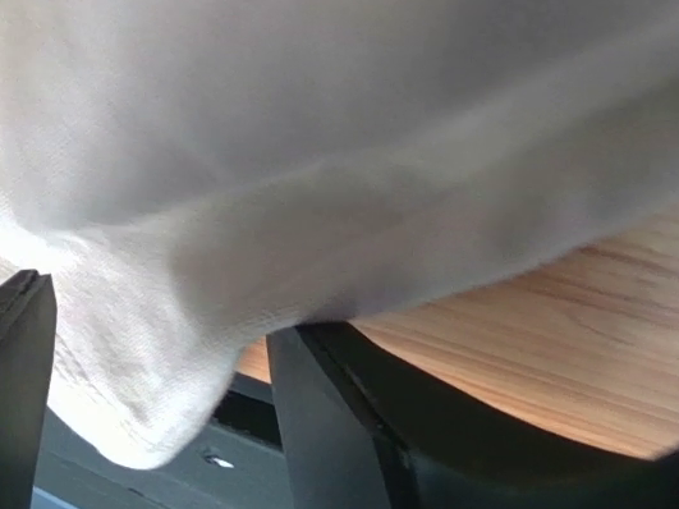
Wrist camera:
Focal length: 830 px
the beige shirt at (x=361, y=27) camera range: 0.095 meters
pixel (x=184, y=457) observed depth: 0.230 meters
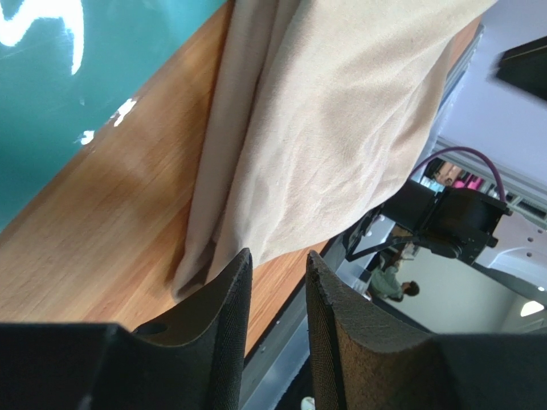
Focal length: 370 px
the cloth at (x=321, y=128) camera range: 0.174 meters
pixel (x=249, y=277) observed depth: 0.128 meters
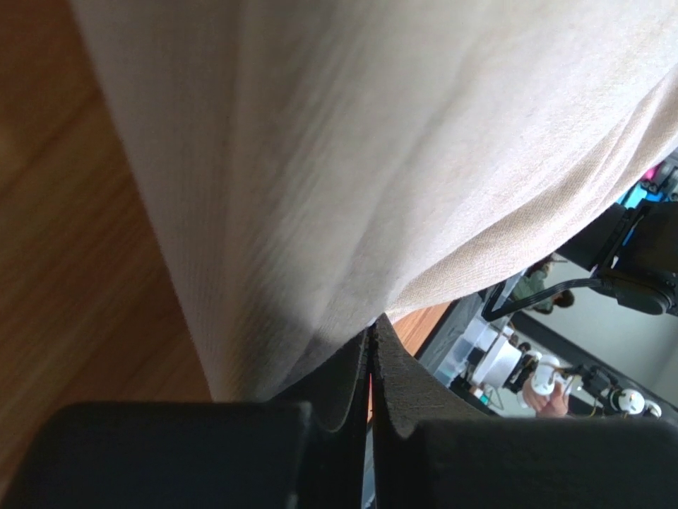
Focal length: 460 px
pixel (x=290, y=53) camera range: 0.066 meters
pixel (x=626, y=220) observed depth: 0.359 meters
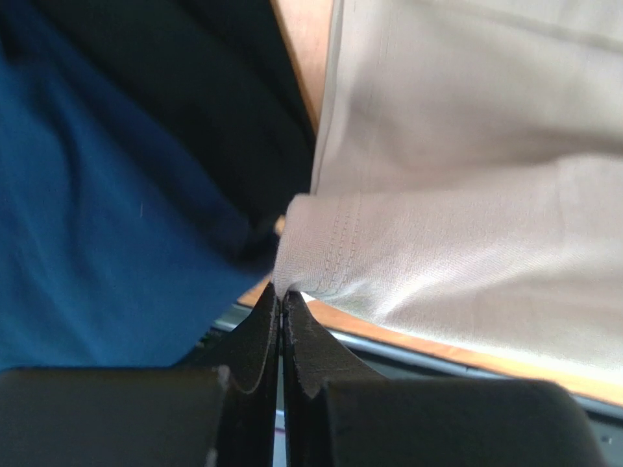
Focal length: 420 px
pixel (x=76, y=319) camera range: 0.166 meters
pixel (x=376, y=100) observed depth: 0.194 meters
